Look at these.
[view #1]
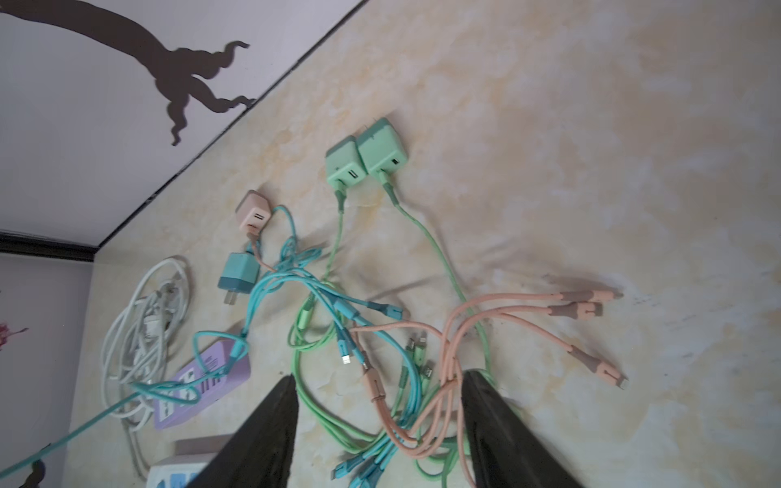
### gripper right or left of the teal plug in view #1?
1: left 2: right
2

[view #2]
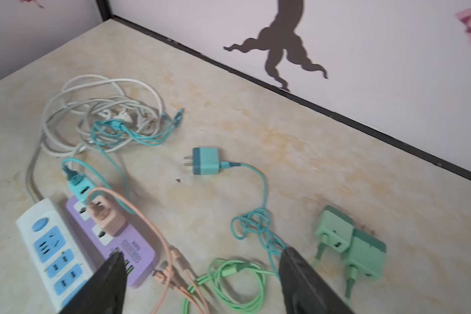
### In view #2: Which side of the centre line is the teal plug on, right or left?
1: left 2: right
2

